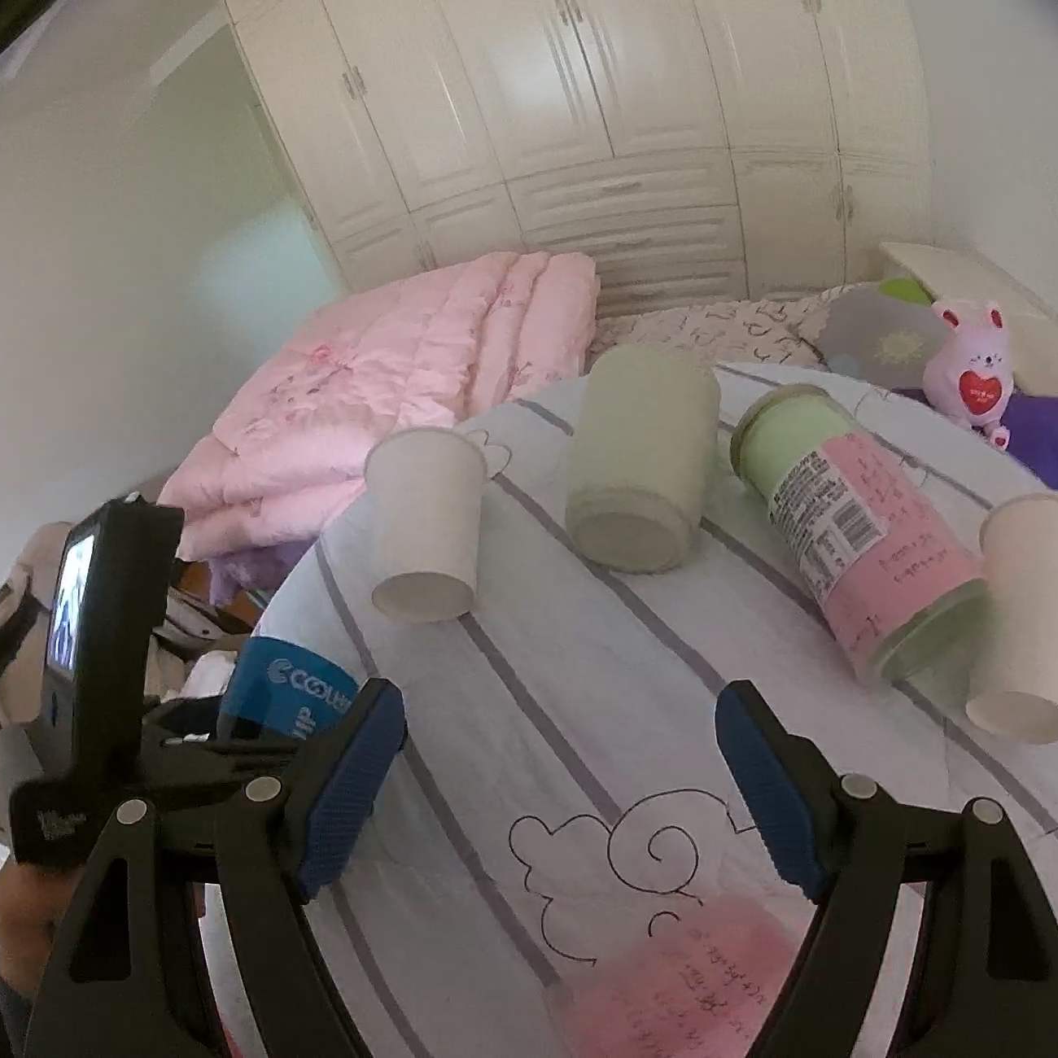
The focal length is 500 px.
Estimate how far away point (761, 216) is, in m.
1.362
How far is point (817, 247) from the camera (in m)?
1.392
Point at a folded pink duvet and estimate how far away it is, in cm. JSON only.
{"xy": [404, 383], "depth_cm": 85.9}
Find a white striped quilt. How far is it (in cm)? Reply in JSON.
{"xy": [567, 692], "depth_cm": 21.7}
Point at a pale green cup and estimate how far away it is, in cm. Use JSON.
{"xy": [640, 473], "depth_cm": 21.3}
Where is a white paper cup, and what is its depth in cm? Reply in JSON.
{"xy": [429, 530], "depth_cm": 23.6}
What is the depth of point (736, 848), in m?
0.156
